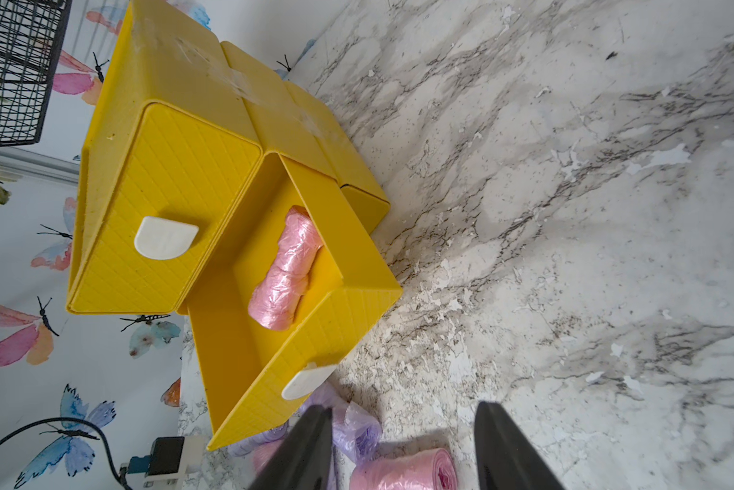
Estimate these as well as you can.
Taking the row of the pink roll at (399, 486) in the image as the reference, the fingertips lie above it.
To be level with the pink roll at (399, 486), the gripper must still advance 87 millimetres.
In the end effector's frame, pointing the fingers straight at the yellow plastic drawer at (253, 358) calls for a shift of 137 millimetres to the left and 144 millimetres down.
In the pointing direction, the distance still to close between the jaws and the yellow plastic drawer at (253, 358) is 166 millimetres.
